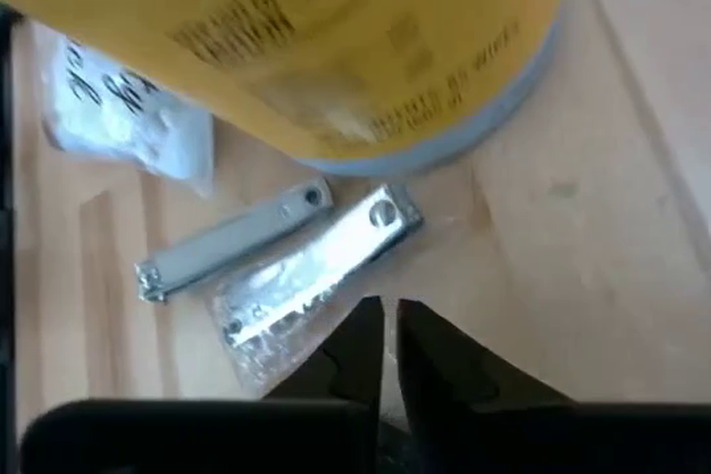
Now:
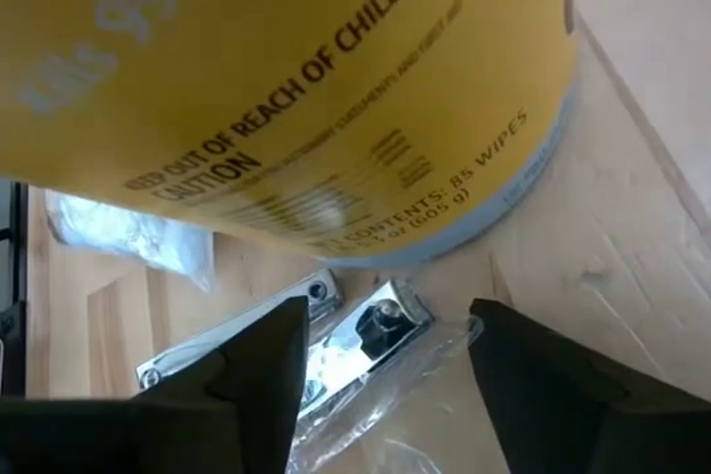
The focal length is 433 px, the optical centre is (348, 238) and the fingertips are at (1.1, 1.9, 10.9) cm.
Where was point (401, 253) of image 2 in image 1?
[394, 159]
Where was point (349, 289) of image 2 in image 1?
[342, 196]
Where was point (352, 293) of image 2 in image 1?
[345, 200]
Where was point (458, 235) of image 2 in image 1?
[446, 145]
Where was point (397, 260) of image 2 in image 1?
[389, 167]
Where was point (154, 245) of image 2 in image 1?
[152, 151]
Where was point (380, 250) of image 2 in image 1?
[376, 153]
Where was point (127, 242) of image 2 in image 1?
[126, 146]
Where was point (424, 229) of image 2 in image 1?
[418, 133]
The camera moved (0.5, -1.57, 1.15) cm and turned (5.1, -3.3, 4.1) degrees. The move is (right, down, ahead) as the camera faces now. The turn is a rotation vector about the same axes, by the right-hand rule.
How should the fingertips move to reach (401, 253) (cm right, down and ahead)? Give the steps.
Same point in image 1: (394, 159)
Lens distortion: small
With the camera's turn undone = (394, 159) rotated by (-5.1, 3.3, -4.1) degrees = (414, 194)
Shift in y = 194 − 253 = -59 px
Pixels from centre = 194 − 238 = -44 px
Depth = (focal length × move down − pixels from centre × move ahead) / shift = (433 × (-1.57) − (-44) × 1.15) / (-59) = (-679.81 − (-50.6)) / (-59) = -629.21 / (-59) = 10.7 cm
Right of the camera = (x − centre x) × depth / focal length = (401 − 348) × 10.7 / 433 = 1.3 cm
Down from the camera = (y − centre y) × depth / focal length = (253 − 238) × 10.7 / 433 = 0.4 cm
From the fingertips = (right, down, depth) − fingertips = (1.3, 0.4, 10.7) − (1.1, 1.9, 10.9) = (0.2, -1.5, -0.2) cm
Between the fingers? maybe
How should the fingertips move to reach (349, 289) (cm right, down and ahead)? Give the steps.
Same point in image 1: (342, 196)
Lens distortion: small
With the camera's turn undone = (342, 196) rotated by (-5.1, 3.3, -4.1) degrees = (365, 234)
Shift in y = 234 − 289 = -55 px
Pixels from centre = 234 − 238 = -4 px
Depth = (focal length × move down − pixels from centre × move ahead) / shift = (433 × (-1.57) − (-4) × 1.15) / (-55) = (-679.81 − (-4.6)) / (-55) = -675.21 / (-55) = 12.3 cm
Right of the camera = (x − centre x) × depth / focal length = (349 − 348) × 12.3 / 433 = 0.0 cm
Down from the camera = (y − centre y) × depth / focal length = (289 − 238) × 12.3 / 433 = 1.4 cm
From the fingertips = (right, down, depth) − fingertips = (0.0, 1.4, 12.3) − (1.1, 1.9, 10.9) = (-1.1, -0.5, 1.4) cm
Between the fingers? maybe
